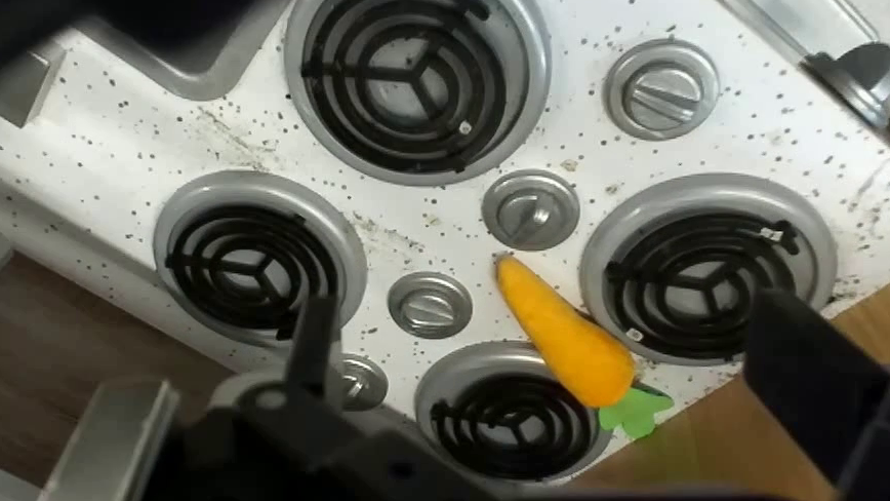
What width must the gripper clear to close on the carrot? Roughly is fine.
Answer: 4 cm
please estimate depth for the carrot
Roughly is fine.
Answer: 44 cm
